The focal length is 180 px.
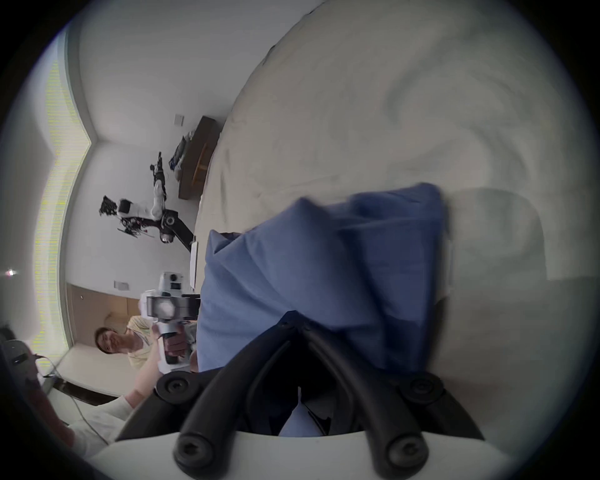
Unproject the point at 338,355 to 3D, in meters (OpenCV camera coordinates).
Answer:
(0.016, 0.048, 0.064)

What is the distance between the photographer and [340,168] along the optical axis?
115 mm

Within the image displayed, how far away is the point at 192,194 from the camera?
1.96 m

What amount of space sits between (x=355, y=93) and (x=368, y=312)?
157 mm

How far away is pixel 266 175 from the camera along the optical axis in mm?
214

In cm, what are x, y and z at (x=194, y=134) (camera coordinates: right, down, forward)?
(-97.7, -98.7, 126.9)

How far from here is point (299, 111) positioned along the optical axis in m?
0.17

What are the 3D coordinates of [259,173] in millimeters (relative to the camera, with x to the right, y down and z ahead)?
(-56, -95, 235)

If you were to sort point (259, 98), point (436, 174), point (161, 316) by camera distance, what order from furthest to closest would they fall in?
point (259, 98), point (161, 316), point (436, 174)

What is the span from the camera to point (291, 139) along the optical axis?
0.17m

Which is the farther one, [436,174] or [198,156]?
[198,156]

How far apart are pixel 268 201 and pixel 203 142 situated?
1.65 metres

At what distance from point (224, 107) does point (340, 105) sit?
1.72 metres

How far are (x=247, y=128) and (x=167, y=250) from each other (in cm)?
190.7

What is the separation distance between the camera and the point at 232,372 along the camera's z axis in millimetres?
53

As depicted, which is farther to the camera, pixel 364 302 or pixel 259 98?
pixel 259 98

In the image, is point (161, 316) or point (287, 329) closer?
point (287, 329)

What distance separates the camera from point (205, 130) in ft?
4.35

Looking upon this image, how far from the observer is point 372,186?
93mm

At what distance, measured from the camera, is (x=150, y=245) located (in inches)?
60.42

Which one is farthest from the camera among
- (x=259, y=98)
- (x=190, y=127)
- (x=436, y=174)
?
(x=190, y=127)

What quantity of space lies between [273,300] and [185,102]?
6.308 feet

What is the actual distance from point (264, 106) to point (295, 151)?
0.26 m
